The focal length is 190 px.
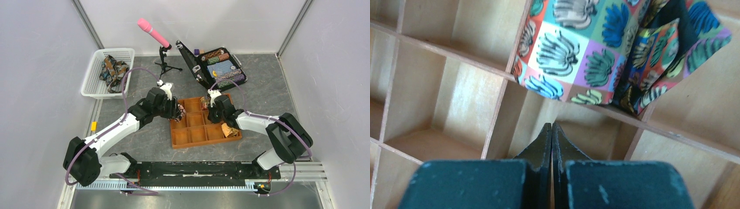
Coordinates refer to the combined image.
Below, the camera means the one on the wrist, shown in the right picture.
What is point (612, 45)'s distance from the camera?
0.083 m

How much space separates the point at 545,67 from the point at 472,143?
0.449 feet

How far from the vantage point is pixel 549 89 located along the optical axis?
3.25 inches

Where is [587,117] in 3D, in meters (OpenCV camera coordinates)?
(0.027, 0.010, 0.157)

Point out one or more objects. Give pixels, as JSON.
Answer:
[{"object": "bright checked tie", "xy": [575, 48]}]

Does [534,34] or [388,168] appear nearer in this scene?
[534,34]

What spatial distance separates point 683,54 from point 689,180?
0.117 meters

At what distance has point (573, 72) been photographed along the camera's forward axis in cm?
8.0

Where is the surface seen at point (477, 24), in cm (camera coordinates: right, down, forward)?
(-6.8, -7.2, 16.6)

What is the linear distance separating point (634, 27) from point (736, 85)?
0.333 feet

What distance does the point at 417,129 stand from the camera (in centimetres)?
17.1

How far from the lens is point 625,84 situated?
0.364ft

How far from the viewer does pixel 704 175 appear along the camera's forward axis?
0.145 metres

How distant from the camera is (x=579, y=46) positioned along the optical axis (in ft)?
0.250

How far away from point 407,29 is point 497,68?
7.3cm

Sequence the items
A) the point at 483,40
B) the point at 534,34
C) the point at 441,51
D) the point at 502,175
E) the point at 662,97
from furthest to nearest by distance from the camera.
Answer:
the point at 483,40, the point at 662,97, the point at 441,51, the point at 534,34, the point at 502,175

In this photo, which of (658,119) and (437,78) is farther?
(437,78)

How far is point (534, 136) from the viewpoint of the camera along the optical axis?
0.168 m
